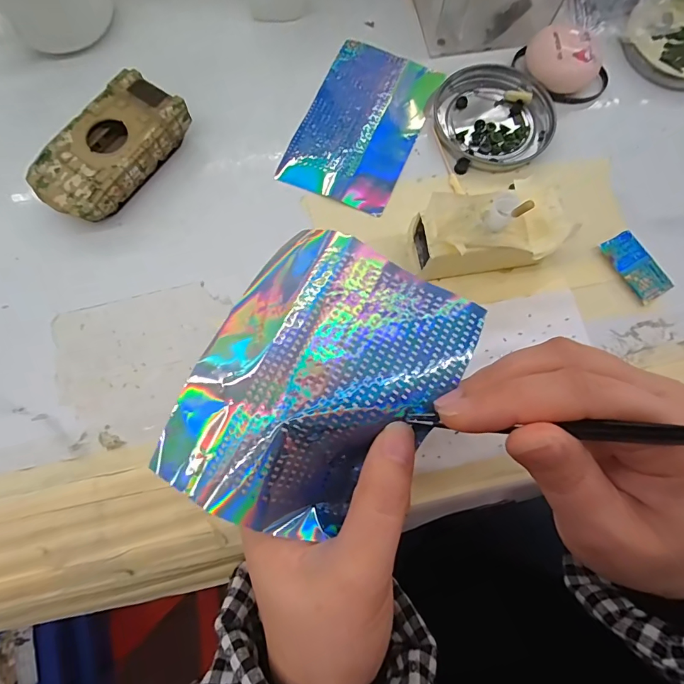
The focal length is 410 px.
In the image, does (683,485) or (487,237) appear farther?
(487,237)

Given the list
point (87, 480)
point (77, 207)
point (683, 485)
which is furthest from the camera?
point (77, 207)

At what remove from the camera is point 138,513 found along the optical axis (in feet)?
0.69

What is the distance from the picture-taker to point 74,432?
22.7 cm

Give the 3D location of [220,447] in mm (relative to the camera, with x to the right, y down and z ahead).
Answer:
(-47, 41, 161)

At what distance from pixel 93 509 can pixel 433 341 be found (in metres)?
0.19

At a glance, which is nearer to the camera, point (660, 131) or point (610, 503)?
point (610, 503)

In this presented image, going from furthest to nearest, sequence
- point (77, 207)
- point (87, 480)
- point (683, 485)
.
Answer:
point (77, 207), point (87, 480), point (683, 485)

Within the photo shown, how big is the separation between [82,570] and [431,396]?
19.2 cm

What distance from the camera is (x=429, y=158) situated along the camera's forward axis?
0.899ft

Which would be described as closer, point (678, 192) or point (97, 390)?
point (97, 390)

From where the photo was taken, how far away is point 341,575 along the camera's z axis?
0.14 metres

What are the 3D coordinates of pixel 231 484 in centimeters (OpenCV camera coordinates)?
(-4.2, 5.4, 15.6)

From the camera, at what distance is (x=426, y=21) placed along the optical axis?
301mm

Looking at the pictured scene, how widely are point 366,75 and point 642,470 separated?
28.6 cm

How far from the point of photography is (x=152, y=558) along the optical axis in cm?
20.7

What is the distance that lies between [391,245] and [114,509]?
213 millimetres

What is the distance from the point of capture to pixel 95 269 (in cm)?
25.1

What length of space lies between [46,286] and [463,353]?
0.24 metres

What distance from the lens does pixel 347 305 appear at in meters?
0.17

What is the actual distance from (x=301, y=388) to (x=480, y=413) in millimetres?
66

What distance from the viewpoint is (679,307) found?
249 millimetres

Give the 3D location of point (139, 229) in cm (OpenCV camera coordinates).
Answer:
(-12.7, -7.1, 25.9)
